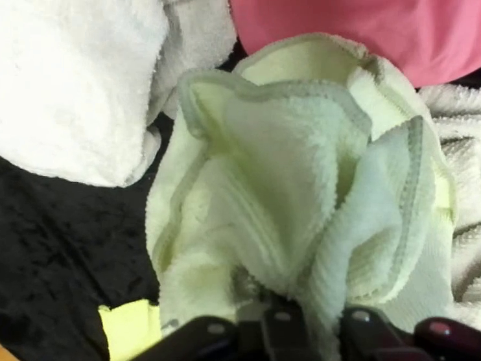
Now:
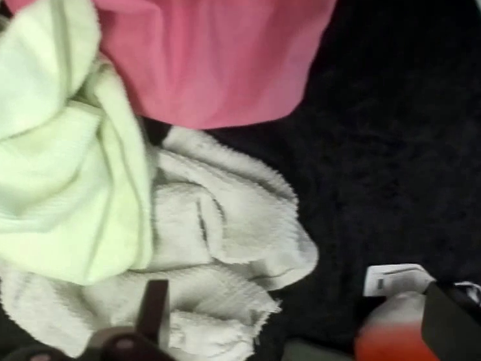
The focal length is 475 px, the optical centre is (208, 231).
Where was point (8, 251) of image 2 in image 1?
hidden
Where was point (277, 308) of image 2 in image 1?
out of view
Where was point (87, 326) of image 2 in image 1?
hidden
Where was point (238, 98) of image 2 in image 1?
out of view
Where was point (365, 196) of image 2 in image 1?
out of view
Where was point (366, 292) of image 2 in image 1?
out of view
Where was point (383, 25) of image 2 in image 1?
out of view
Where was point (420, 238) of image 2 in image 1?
out of view
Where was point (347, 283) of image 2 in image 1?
out of view
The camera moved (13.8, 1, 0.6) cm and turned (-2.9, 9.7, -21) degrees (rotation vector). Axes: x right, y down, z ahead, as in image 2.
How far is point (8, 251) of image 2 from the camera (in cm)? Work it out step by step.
In image 1: hidden, so can't triangulate
Depth ~ 32.3 cm
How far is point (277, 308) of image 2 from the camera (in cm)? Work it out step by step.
In image 1: out of view, so can't triangulate
Depth ~ 37.3 cm
